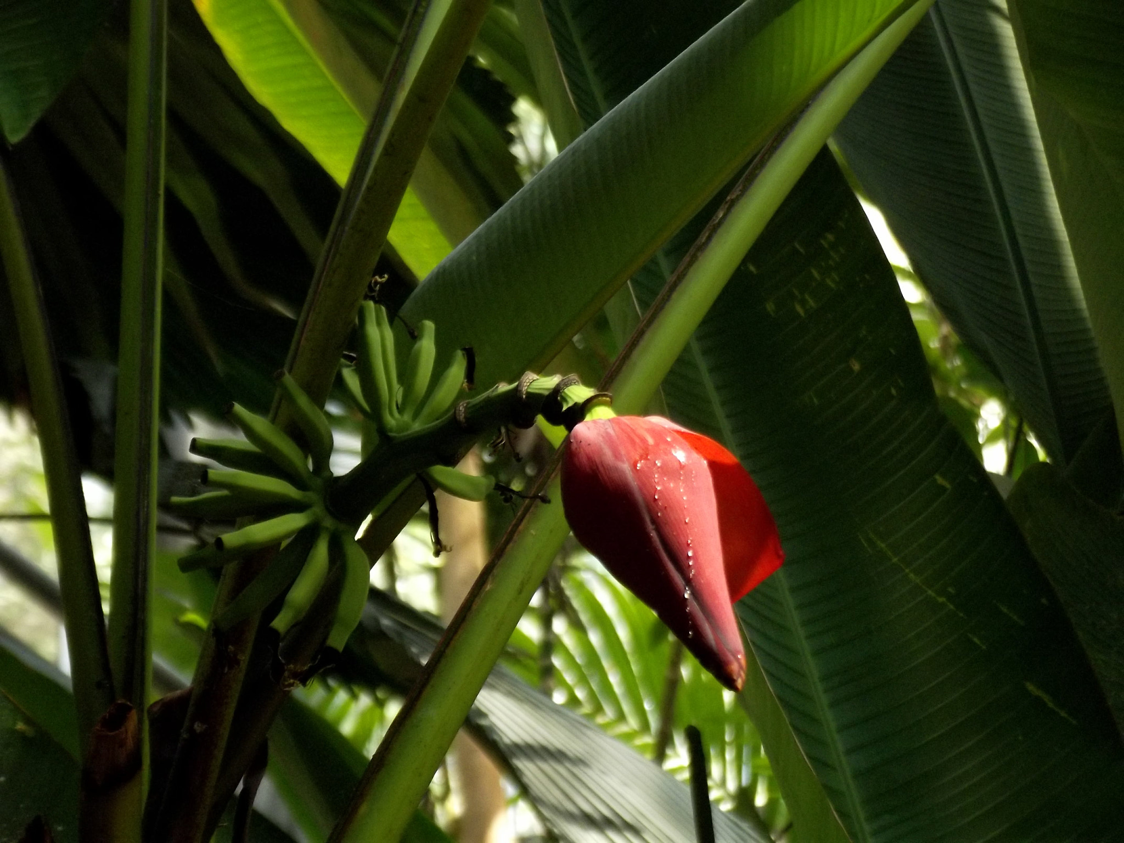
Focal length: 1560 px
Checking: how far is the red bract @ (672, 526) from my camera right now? 83.2 cm
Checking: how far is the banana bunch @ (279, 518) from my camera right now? 99.0 cm
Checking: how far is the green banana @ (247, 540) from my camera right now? 96.6 cm
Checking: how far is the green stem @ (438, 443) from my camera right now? 96.8 cm
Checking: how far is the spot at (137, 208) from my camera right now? 117.8 cm
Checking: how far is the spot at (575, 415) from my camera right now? 88.1 cm
